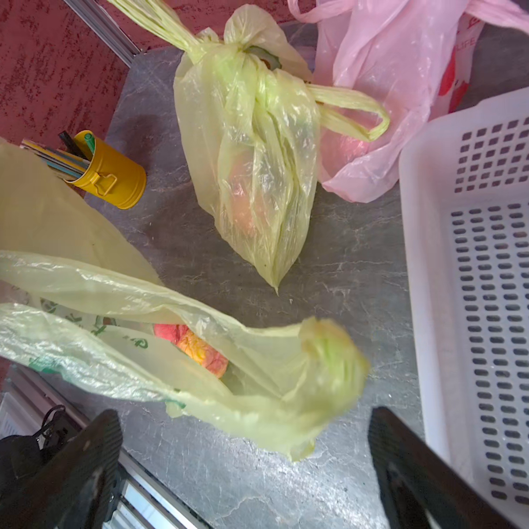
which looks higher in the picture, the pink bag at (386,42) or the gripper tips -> In the picture, the pink bag at (386,42) appears higher than the gripper tips.
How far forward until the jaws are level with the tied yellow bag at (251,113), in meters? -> Estimated 0.241m.
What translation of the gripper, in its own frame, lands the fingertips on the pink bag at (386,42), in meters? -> It's 0.123m to the right, 0.129m up and 0.240m forward.
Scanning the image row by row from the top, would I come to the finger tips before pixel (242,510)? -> Yes.
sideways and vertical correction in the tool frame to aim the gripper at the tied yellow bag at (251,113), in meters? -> It's 0.009m to the right and 0.078m up.
